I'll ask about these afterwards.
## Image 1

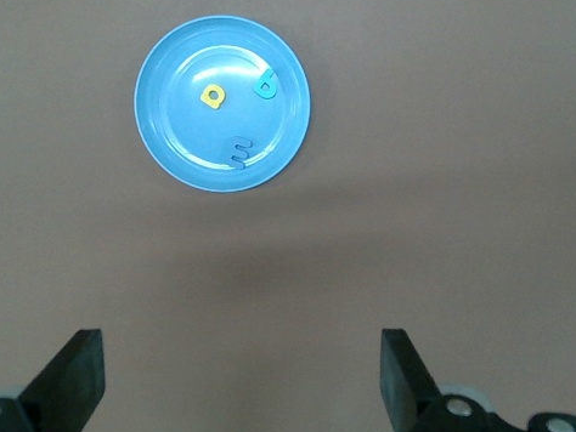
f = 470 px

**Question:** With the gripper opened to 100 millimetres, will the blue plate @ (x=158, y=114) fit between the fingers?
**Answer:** No

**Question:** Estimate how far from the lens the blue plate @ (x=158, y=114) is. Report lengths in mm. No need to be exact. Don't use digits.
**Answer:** Five hundred forty-one millimetres

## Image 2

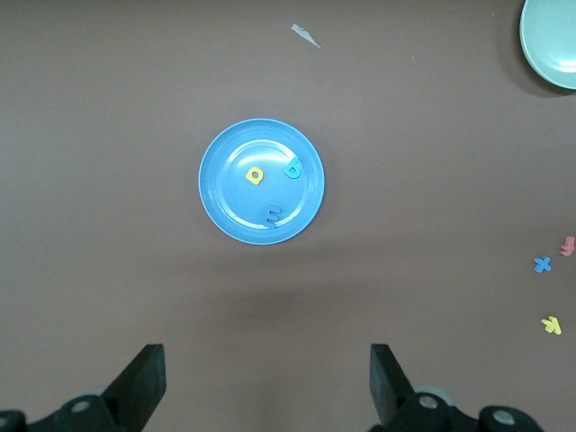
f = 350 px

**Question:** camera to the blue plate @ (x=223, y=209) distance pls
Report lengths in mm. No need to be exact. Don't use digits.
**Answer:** Five hundred sixty-four millimetres

